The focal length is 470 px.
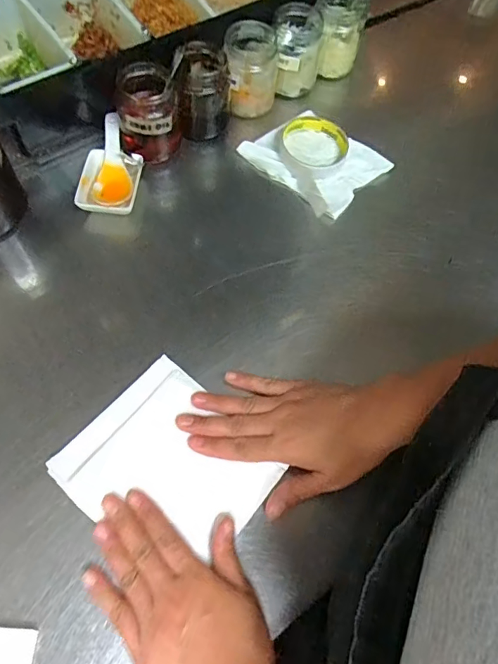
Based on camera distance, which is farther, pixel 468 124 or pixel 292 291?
pixel 468 124

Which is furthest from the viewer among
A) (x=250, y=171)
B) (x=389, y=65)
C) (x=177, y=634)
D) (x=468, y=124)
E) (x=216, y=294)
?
(x=468, y=124)

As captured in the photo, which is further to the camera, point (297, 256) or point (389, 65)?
point (389, 65)

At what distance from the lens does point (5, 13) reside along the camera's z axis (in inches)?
20.10

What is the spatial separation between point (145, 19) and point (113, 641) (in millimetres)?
678

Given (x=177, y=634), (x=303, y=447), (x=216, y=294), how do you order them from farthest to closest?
1. (x=216, y=294)
2. (x=303, y=447)
3. (x=177, y=634)

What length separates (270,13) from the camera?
551 mm

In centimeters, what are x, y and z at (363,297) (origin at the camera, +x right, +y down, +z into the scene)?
(11.8, -3.5, 48.1)

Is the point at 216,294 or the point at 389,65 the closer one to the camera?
the point at 216,294

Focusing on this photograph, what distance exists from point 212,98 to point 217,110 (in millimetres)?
16

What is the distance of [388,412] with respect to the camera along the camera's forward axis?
0.359m

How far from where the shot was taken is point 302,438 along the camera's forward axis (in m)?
0.377

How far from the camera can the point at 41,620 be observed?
1.119 ft

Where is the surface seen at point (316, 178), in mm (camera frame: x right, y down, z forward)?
(79, -179, 542)

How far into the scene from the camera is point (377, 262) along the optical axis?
1.666ft

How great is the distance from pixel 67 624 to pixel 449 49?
0.992 metres

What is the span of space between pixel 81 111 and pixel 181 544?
493mm

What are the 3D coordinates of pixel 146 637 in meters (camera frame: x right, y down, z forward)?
(-0.069, 0.207, 0.316)

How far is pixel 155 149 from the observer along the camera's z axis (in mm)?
540

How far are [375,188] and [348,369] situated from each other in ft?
0.773

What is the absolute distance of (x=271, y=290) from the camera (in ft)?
1.593

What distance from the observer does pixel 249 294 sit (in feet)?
1.585
